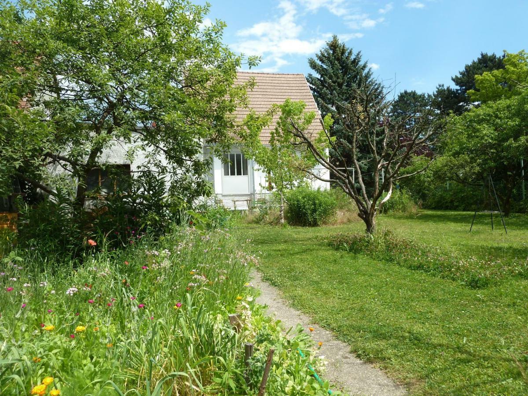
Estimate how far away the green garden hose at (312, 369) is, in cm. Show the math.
Endpoints: (297, 350), (331, 394)
Real span ≈ 43.9 cm
Span in pixels = √((331 − 297)² + (394 − 350)²) = 56 px
Focal length ≈ 410 px
Distance from the camera = focal length × real span / span in pixels = 410 × 43.9 / 56 = 321.4 cm
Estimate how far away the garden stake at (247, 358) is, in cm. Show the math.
Endpoints: (249, 342), (249, 383)
Real span ≈ 29.8 cm
Span in pixels = 383 − 342 = 41 px
Distance from the camera = focal length × real span / span in pixels = 410 × 29.8 / 41 = 298.0 cm
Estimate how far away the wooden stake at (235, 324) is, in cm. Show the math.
Endpoints: (235, 313), (238, 332)
Real span ≈ 16.2 cm
Span in pixels = √((238 − 235)² + (332 − 313)²) = 19 px
Distance from the camera = focal length × real span / span in pixels = 410 × 16.2 / 19 = 349.6 cm
